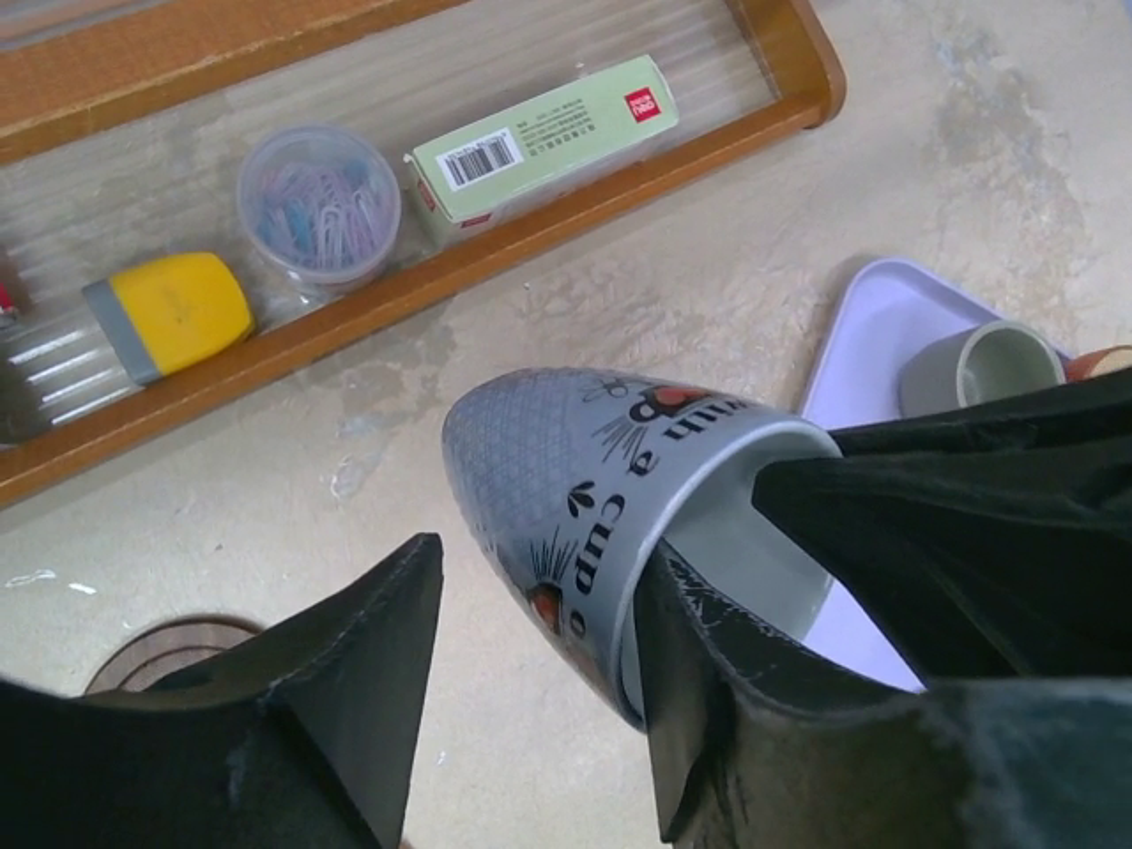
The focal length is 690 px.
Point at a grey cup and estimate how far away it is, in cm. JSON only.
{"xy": [575, 464], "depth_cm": 13.0}
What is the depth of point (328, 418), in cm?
30.9
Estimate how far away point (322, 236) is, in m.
0.28
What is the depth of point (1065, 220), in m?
0.42
